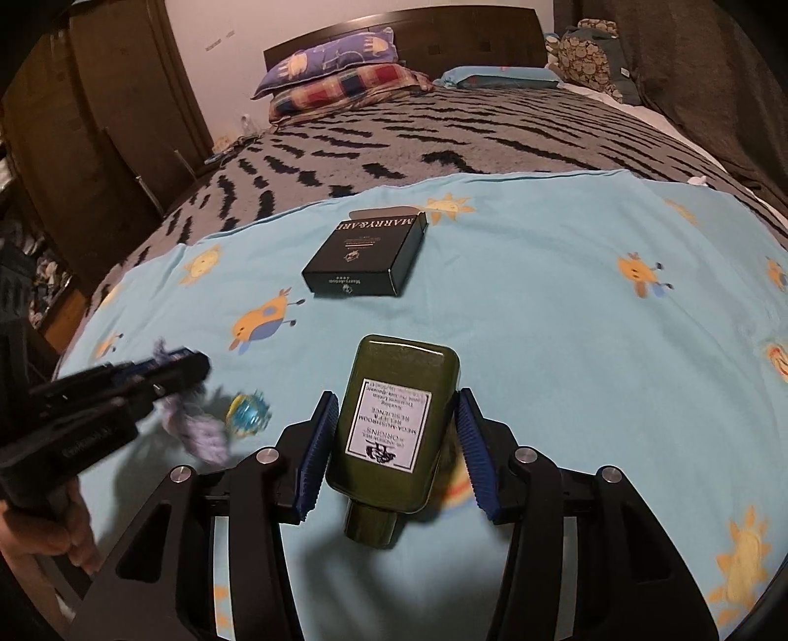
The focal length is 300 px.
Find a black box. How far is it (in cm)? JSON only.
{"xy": [367, 262], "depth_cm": 19.8}
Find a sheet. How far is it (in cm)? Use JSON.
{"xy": [567, 296], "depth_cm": 16.3}
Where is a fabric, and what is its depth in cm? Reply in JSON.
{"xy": [197, 429], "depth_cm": 13.6}
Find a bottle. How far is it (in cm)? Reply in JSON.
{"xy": [394, 419], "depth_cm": 10.3}
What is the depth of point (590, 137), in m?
0.40
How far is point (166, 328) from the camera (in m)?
0.25
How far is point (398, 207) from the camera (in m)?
0.24
